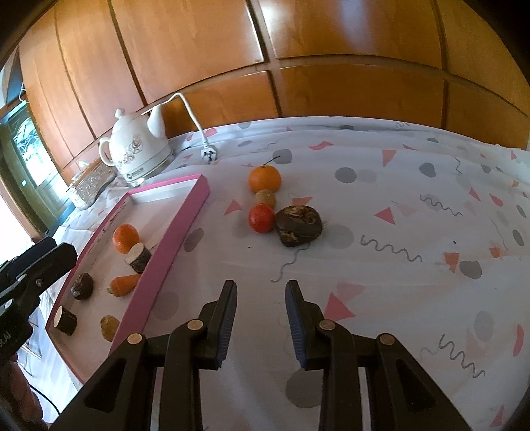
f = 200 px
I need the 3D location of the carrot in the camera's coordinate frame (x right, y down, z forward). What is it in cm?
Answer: -15.0, 5.8, 18.0
